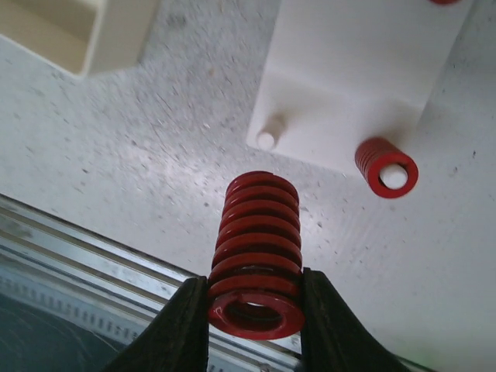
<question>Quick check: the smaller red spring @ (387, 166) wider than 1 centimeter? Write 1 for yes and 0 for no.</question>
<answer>1</answer>
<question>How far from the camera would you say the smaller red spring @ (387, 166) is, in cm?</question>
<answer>The smaller red spring @ (387, 166) sits about 18.1 centimeters away.</answer>
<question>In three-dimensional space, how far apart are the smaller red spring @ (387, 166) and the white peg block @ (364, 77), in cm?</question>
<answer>7.4 centimeters or so.</answer>
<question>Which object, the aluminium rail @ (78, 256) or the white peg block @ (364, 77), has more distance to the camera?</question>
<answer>The aluminium rail is farther.</answer>
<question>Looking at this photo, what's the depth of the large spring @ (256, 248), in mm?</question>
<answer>The camera is 93 millimeters from the large spring @ (256, 248).</answer>
